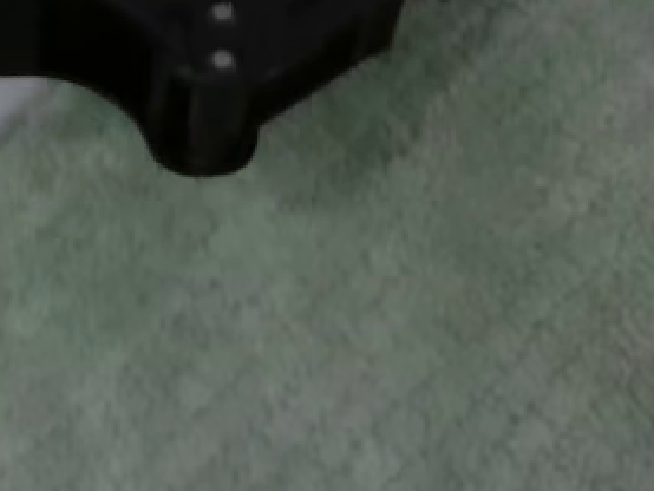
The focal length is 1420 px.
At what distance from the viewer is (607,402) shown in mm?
254

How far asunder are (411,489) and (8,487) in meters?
0.075

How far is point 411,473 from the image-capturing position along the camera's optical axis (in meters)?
0.255

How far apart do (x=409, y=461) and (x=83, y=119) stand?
0.095 meters

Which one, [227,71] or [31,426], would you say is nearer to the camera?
[227,71]

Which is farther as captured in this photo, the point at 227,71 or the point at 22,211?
the point at 22,211

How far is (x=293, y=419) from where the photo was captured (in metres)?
0.262

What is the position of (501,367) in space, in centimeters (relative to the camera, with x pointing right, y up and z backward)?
(3.2, -2.2, -26.0)

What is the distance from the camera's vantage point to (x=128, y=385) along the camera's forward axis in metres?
0.269

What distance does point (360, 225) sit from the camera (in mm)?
272

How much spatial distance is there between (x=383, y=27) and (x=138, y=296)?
0.070 meters

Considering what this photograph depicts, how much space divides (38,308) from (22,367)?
0.012 metres

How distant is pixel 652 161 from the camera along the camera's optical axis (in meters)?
0.268

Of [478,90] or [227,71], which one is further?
[478,90]

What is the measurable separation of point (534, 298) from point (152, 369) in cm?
7.3

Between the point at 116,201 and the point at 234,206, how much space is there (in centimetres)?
2.4

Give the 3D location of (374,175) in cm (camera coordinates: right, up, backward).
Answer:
(0.9, 1.3, -27.5)

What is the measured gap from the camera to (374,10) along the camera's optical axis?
24.6 cm

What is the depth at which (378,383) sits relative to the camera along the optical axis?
26.2cm

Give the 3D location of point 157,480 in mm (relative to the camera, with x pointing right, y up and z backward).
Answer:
(-31, -43, -262)

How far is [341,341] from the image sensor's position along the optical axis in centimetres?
26.5
